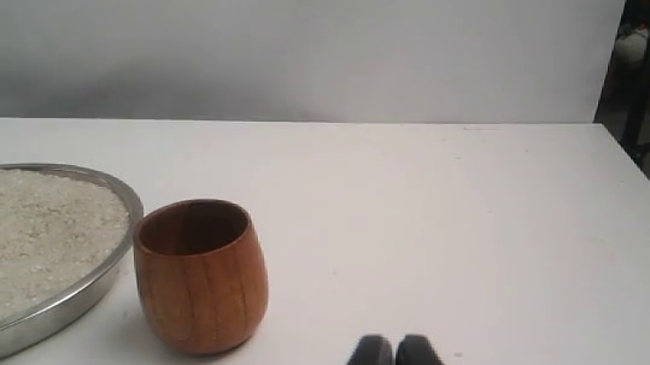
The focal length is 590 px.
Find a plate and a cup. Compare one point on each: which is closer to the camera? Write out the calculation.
Plate: pixel (66, 310), depth ~ 36.4 cm
Cup: pixel (199, 275), depth ~ 32.5 cm
Comparison: 32.5 < 36.4
Answer: cup
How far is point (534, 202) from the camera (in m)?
0.548
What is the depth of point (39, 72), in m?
0.704
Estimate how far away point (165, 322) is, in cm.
34.0
